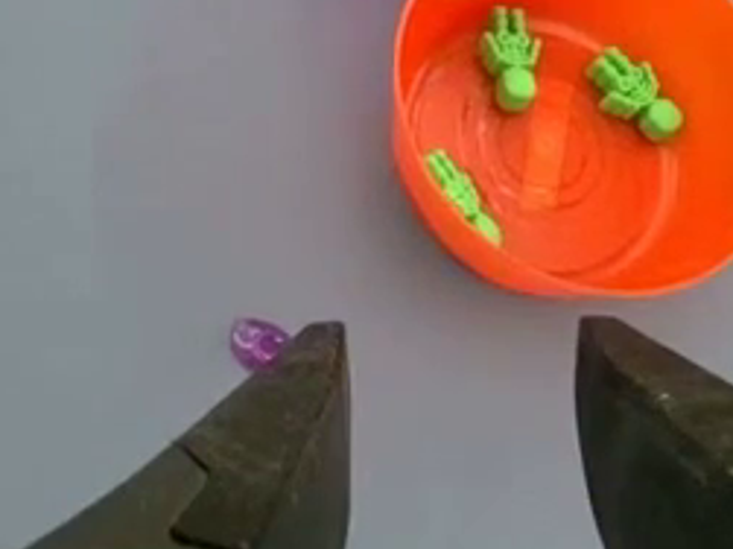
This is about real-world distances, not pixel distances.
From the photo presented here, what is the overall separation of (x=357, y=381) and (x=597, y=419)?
17.9 cm

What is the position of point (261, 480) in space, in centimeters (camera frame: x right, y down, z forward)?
(-0.8, 1.5, 7.0)

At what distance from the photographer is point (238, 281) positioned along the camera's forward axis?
10.74 inches

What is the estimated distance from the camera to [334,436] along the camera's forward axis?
8.9 centimetres

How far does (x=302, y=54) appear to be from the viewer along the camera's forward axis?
0.296m

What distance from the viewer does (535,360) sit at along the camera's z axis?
28.6 centimetres

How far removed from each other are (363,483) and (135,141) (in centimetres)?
11.8

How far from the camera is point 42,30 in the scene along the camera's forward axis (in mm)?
279

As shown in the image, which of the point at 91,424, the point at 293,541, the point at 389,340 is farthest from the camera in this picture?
the point at 389,340

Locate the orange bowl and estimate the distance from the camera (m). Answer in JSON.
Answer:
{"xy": [719, 194], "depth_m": 0.287}

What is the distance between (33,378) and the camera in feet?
0.833

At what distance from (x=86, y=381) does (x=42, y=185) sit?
5.7 cm

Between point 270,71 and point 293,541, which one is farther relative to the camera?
point 270,71

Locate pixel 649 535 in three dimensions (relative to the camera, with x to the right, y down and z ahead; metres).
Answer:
(0.025, 0.023, 0.085)

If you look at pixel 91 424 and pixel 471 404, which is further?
pixel 471 404

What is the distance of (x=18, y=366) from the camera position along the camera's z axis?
0.254m

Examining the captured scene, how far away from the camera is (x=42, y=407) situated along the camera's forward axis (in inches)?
9.95

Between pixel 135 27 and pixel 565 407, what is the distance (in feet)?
0.567
